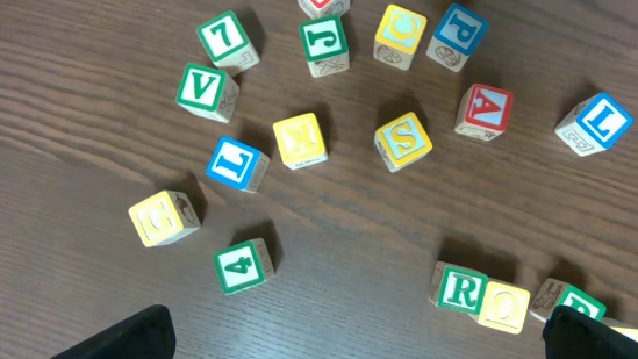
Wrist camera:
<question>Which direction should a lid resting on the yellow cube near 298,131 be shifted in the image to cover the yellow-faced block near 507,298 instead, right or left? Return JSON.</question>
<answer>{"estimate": "right"}</answer>
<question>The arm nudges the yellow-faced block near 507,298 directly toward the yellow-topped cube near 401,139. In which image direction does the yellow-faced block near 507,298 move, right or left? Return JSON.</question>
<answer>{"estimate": "left"}</answer>
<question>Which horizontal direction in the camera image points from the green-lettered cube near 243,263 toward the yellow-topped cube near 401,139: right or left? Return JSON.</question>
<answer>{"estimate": "right"}</answer>
